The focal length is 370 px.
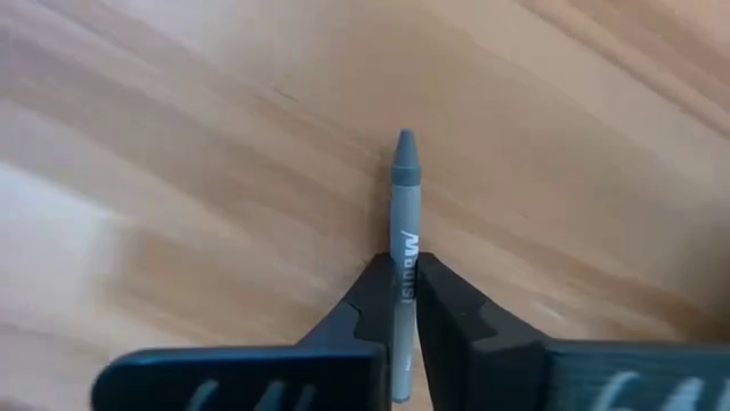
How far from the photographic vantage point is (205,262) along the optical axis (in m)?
0.111

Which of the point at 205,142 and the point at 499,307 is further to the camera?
the point at 205,142

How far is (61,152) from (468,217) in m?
0.113

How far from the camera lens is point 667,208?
10.6 centimetres

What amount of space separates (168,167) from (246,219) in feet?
0.083

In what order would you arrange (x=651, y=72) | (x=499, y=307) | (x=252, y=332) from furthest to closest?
1. (x=252, y=332)
2. (x=651, y=72)
3. (x=499, y=307)

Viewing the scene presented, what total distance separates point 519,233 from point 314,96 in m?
0.070

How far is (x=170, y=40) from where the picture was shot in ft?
0.294

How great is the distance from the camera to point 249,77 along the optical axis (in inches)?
3.66

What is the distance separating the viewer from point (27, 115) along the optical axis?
95mm

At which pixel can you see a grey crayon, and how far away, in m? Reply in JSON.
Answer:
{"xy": [404, 233], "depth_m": 0.099}

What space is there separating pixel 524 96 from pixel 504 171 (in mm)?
20

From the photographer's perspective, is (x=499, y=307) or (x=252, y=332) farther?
(x=252, y=332)

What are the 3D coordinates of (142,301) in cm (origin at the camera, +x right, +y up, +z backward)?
(-7.2, -3.0, -11.5)

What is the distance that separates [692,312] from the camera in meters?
0.119

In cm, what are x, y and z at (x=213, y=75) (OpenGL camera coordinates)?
(-4.0, 3.3, -9.3)

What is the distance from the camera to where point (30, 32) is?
0.089 m

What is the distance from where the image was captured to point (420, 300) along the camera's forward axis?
0.294 ft
